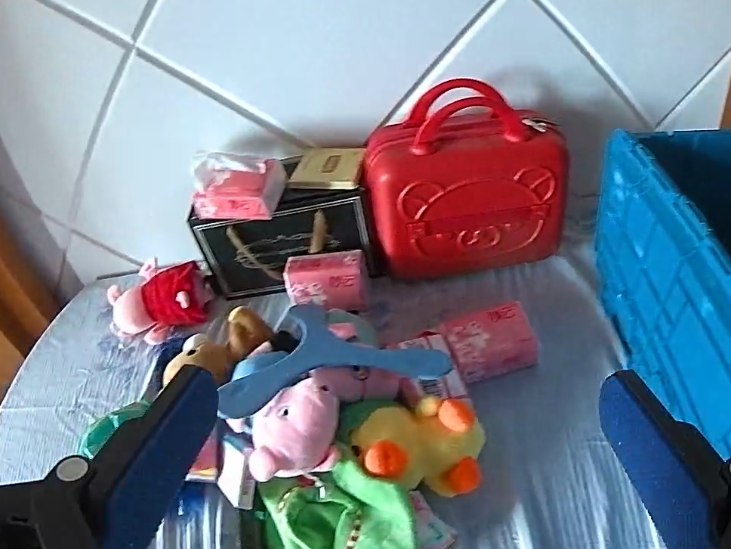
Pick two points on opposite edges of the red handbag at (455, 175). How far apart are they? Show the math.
Physical size ≈ 29.0 cm
Endpoints: (370, 191), (568, 156)
Size in the image = √((568 − 370)² + (191 − 156)²) = 201 px
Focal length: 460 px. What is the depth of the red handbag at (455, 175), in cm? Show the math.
Depth = focal length × physical size ÷ size in the image = 460 × 29.0 ÷ 201 = 66.4 cm
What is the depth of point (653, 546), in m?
0.394
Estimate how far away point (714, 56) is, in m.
0.718
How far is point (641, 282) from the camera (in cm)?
47.0
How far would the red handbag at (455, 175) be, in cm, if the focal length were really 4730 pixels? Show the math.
Depth = focal length × physical size ÷ size in the image = 4730 × 29.0 ÷ 201 = 682.4 cm
